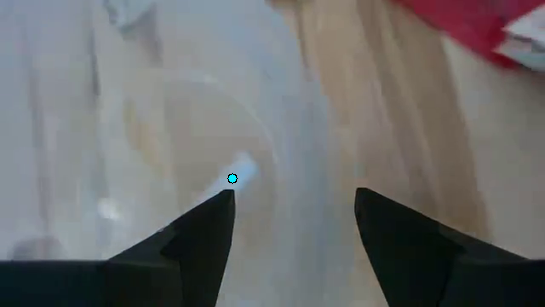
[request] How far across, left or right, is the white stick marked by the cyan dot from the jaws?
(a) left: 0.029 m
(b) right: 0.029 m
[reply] a
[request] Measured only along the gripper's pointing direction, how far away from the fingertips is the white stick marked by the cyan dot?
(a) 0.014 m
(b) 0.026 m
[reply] b
